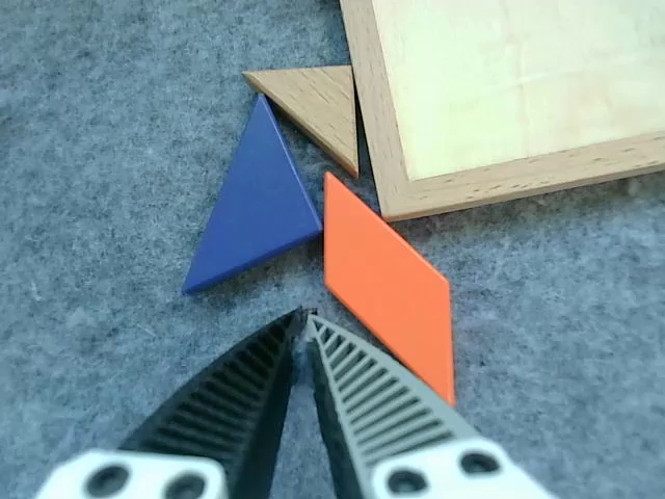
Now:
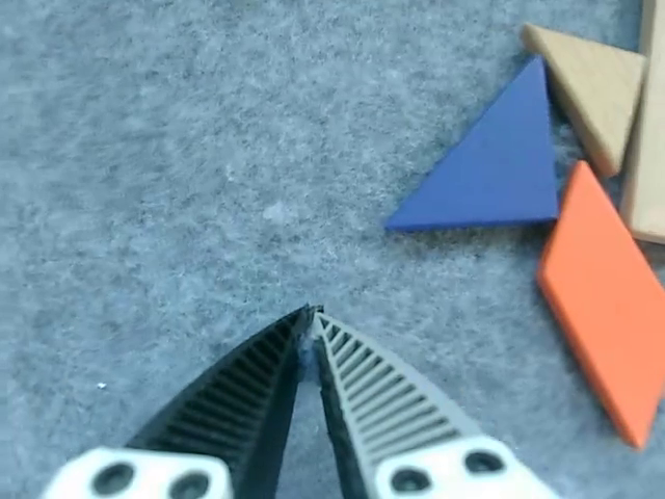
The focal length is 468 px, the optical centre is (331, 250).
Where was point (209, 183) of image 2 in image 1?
[21, 309]
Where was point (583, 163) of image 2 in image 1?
[328, 174]
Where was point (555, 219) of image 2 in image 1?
[322, 230]
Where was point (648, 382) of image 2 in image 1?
[440, 346]
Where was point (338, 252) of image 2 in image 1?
[155, 329]
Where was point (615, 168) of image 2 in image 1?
[356, 169]
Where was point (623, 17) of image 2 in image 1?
[331, 33]
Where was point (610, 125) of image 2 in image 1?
[338, 134]
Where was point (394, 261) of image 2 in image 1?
[207, 318]
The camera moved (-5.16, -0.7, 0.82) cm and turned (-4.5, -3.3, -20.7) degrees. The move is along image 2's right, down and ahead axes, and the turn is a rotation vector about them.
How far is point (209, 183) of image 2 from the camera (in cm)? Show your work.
Same point in image 1: (21, 309)
Lens distortion: small
With the camera's turn undone = (21, 309) rotated by (4.5, 3.3, 20.7) degrees = (63, 167)
Shift in x = 63 − 209 = -146 px
Pixels from centre = 63 − 331 = -268 px
Depth = (focal length × move right − pixels from centre × move ahead) / shift = (468 × (-5.16) − (-268) × 0.82) / (-146) = (-2414.88 − (-219.76)) / (-146) = -2195.12 / (-146) = 15.0 cm
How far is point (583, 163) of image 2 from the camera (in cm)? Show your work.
Same point in image 1: (328, 174)
Lens distortion: small
With the camera's turn undone = (328, 174) rotated by (4.5, 3.3, 20.7) degrees = (389, 145)
Shift in x = 389 − 583 = -194 px
Pixels from centre = 389 − 331 = 58 px
Depth = (focal length × move right − pixels from centre × move ahead) / shift = (468 × (-5.16) − 58 × 0.82) / (-194) = (-2414.88 − 47.56) / (-194) = -2462.44 / (-194) = 12.7 cm
